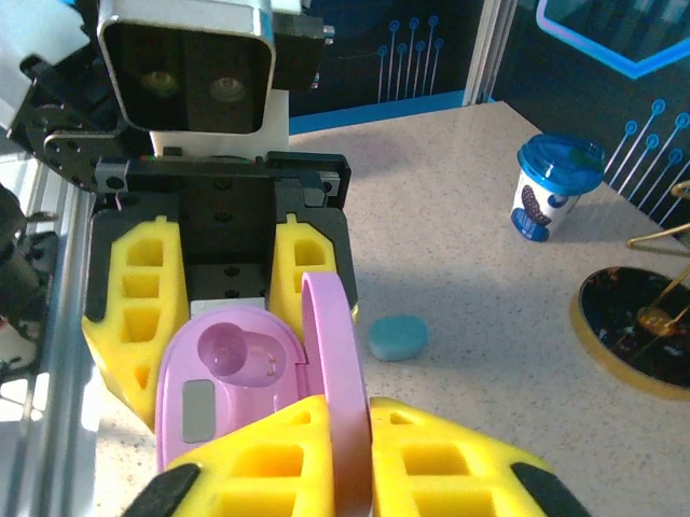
The upright lid stays put; to reach it, must the shut blue case at pixel (x=398, y=337) move farther from the camera or closer to it?
=> Closer.
Does the width of the shut blue case at pixel (x=398, y=337) fall short of 10 cm? (yes/no)
=> Yes.
